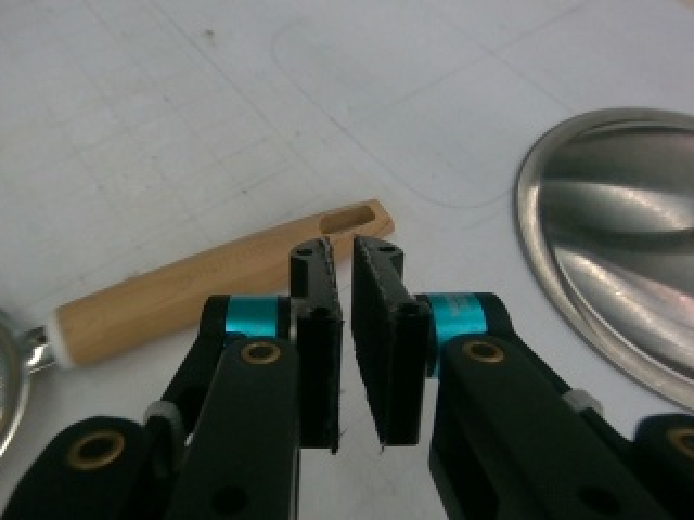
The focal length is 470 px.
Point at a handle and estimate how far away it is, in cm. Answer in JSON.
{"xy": [150, 306], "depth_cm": 14.7}
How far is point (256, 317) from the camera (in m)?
0.08
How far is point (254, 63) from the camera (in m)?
0.23
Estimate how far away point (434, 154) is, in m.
0.21
